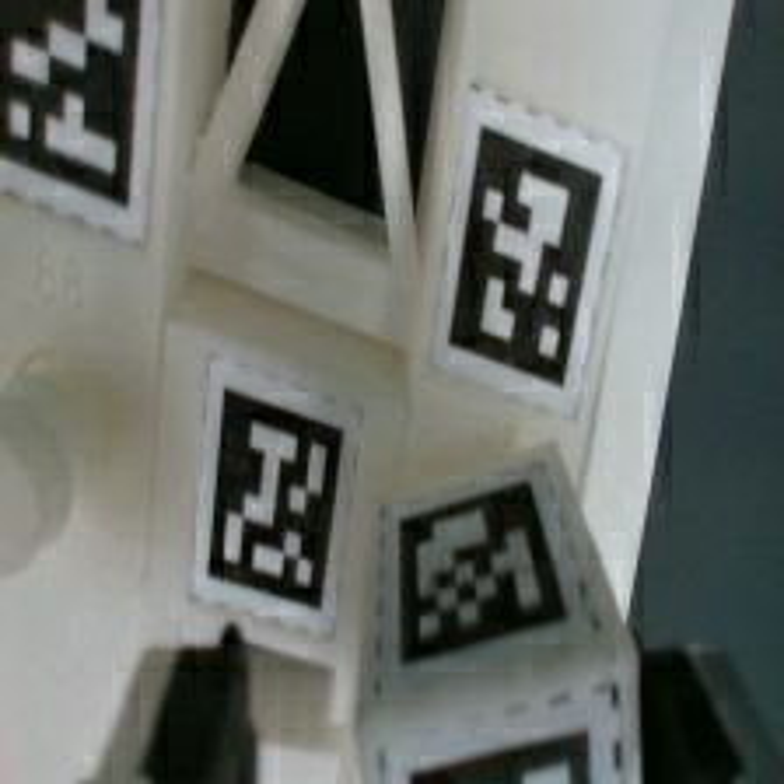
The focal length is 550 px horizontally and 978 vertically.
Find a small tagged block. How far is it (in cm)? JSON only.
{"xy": [278, 460], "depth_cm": 9.3}
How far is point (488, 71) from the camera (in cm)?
8.6
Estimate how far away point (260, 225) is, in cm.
9.6
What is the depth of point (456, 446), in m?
0.095
